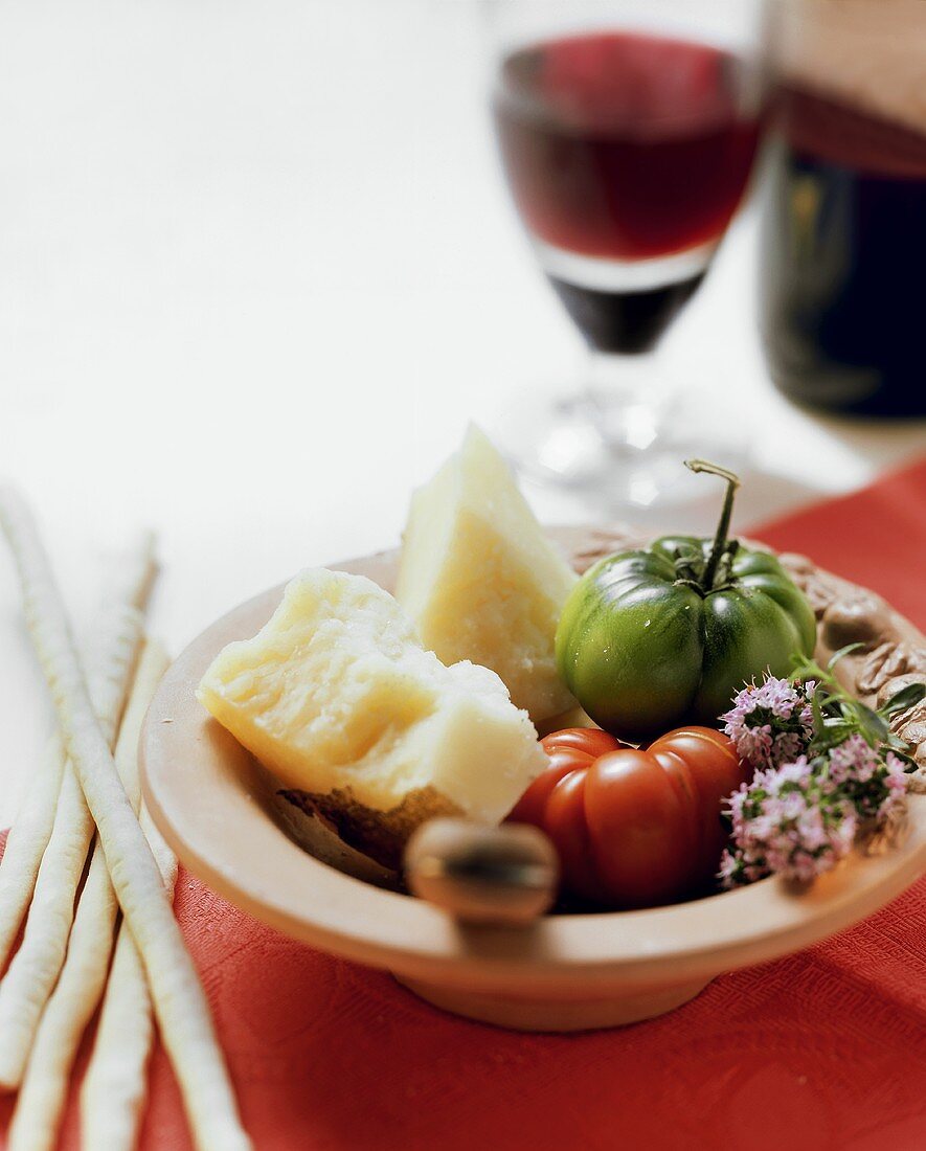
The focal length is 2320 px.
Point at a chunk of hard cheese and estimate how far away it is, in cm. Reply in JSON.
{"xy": [370, 714], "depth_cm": 54.6}
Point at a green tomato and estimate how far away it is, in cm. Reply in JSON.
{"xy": [679, 629], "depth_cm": 58.7}
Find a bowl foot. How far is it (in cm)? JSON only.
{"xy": [556, 1008], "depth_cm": 54.4}
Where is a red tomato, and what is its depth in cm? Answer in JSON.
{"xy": [633, 813], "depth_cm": 54.6}
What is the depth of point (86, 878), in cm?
59.1
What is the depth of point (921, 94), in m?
0.794
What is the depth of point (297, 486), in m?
0.849
